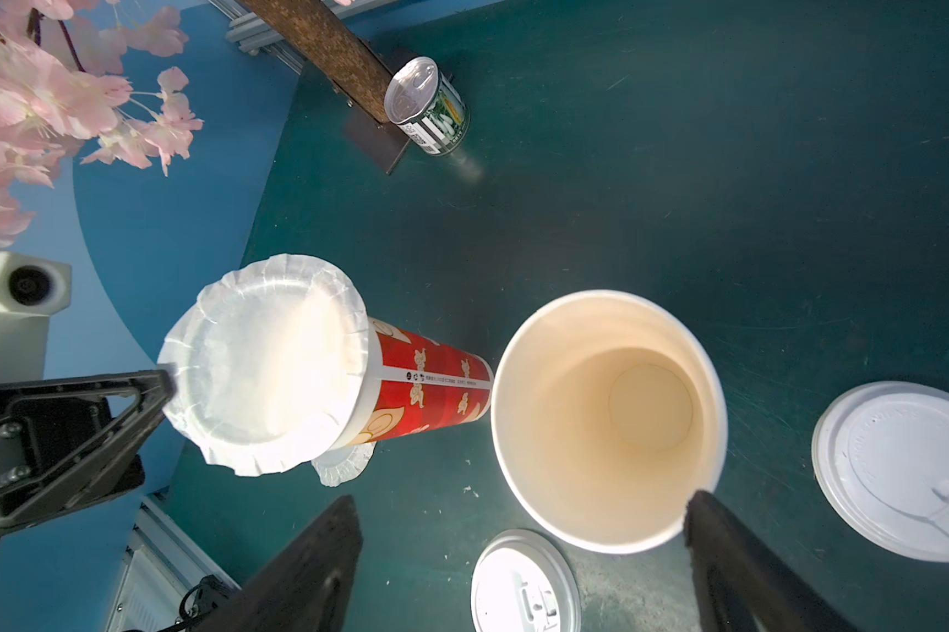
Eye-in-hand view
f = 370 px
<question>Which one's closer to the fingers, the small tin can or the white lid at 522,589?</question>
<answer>the white lid</answer>
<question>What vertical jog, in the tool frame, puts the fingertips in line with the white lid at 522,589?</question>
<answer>down: 22.0 cm</answer>
